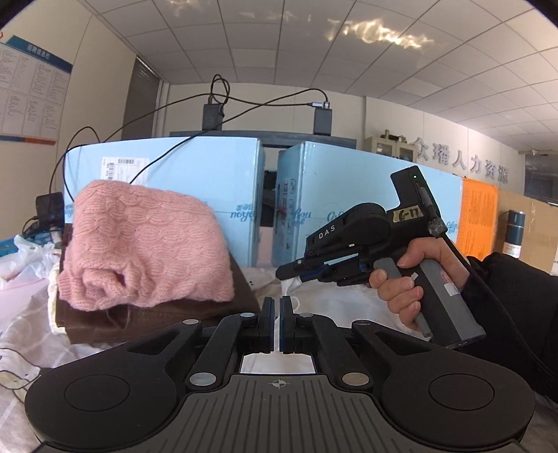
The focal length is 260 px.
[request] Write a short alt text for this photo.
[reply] A hand holds a black handheld device near a fluffy pink folded item on a white-covered table, with blue boxes behind.
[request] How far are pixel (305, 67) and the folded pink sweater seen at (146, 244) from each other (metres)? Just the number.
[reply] 3.69
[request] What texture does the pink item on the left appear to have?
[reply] Soft and fluffy
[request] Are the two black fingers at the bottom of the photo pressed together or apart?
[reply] Slightly apart
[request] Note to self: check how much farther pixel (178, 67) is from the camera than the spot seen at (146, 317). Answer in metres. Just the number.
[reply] 2.74
